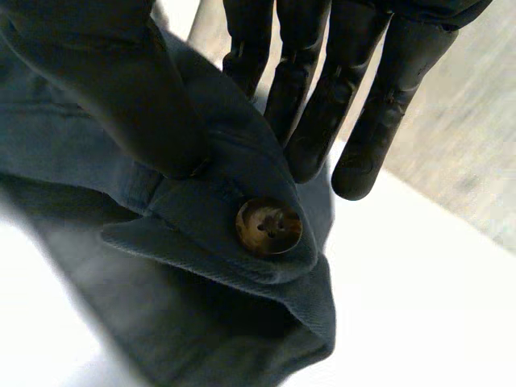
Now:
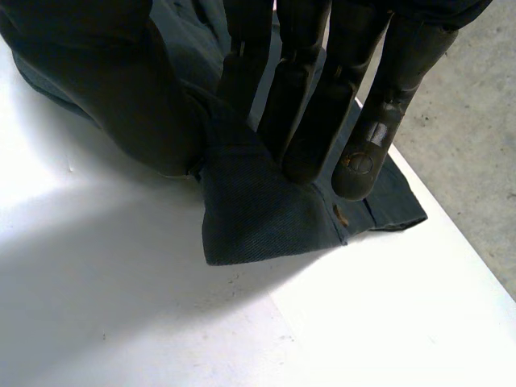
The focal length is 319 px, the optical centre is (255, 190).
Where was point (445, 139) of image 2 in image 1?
[503, 193]
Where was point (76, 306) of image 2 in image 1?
out of view
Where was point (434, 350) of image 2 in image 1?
out of view
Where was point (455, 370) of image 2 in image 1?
out of view
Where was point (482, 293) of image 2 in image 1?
out of view
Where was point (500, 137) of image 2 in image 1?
out of view
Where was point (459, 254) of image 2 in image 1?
out of view
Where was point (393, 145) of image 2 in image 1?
[446, 212]
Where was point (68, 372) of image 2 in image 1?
out of view
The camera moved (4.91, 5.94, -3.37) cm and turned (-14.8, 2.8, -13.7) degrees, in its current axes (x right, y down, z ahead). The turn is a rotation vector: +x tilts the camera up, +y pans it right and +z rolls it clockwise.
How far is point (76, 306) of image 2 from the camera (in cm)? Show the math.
In image 1: out of view, so can't triangulate
Depth ≈ 14.1 cm
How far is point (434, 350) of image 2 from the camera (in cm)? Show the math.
In image 1: out of view, so can't triangulate
Depth ≈ 30.8 cm
